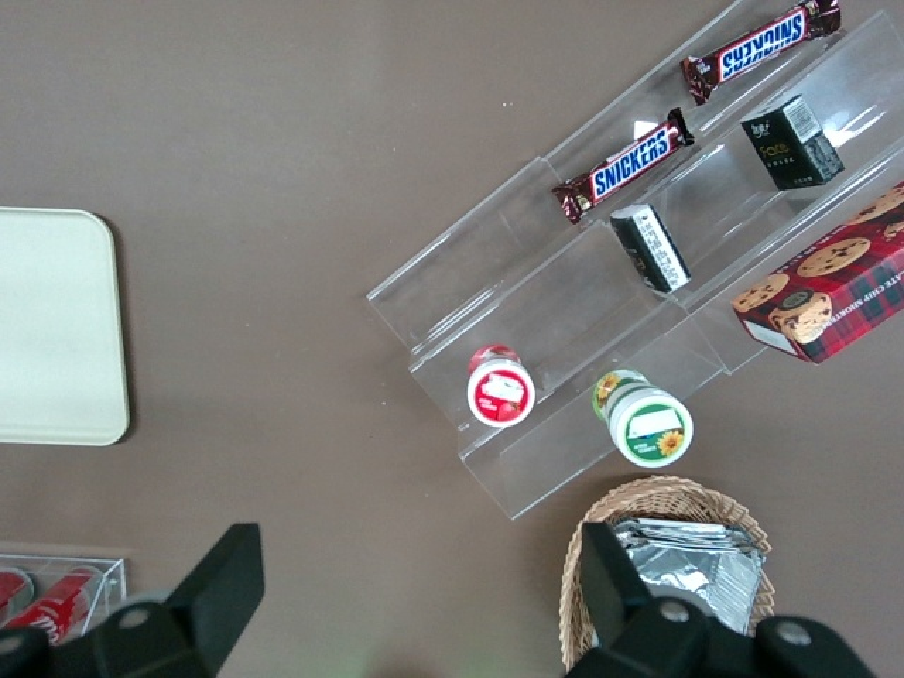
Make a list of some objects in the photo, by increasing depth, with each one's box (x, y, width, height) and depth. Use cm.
1. white green round container: [592, 370, 102, 98]; 37.1 cm
2. white red round container: [468, 345, 69, 83]; 40.6 cm
3. chocolate bar: [610, 205, 81, 89]; 43.7 cm
4. chocolate bar: [552, 109, 142, 114]; 50.6 cm
5. clear plastic bin: [459, 307, 264, 211]; 57.0 cm
6. silver foil package: [614, 518, 152, 116]; 58.3 cm
7. clear acrylic display stand: [369, 0, 535, 517]; 59.2 cm
8. clear plastic bin: [411, 223, 259, 204]; 60.3 cm
9. wicker basket: [559, 476, 216, 194]; 62.3 cm

